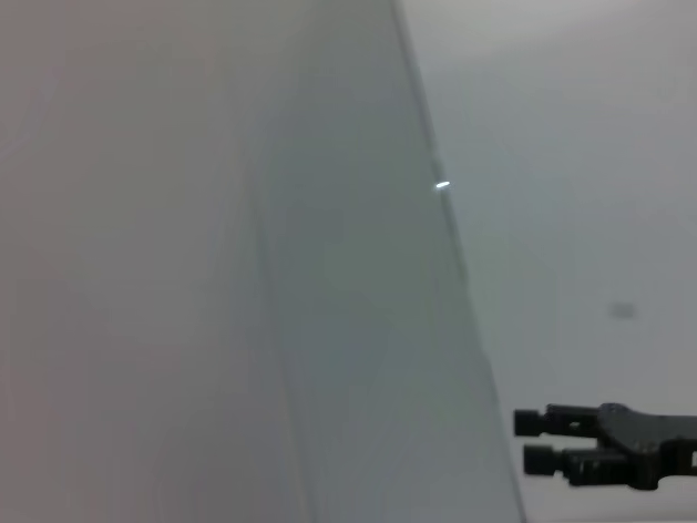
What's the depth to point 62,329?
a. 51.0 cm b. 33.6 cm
a. 51.0 cm
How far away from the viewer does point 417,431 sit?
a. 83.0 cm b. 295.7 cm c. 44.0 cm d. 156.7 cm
a. 83.0 cm
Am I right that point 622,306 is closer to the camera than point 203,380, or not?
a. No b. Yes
a. No
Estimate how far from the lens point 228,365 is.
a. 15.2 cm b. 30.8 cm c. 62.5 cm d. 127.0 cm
c. 62.5 cm
